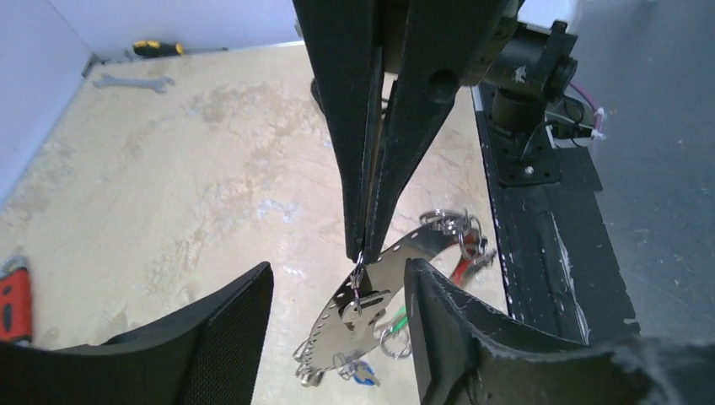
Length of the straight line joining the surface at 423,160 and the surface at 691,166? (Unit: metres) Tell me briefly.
distance from the surface at 423,160 to the surface at 691,166 is roughly 0.304 m
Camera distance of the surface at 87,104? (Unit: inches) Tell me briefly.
The distance from the camera to the surface at 87,104 is 25.6 in.
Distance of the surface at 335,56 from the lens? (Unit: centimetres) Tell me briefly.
The distance between the lens and the surface at 335,56 is 9.1 cm.
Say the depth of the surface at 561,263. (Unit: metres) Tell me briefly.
The distance between the lens and the surface at 561,263 is 0.376 m.
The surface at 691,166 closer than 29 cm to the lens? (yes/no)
No.
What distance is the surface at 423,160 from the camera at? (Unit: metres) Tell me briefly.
Looking through the camera, the surface at 423,160 is about 0.476 m away.
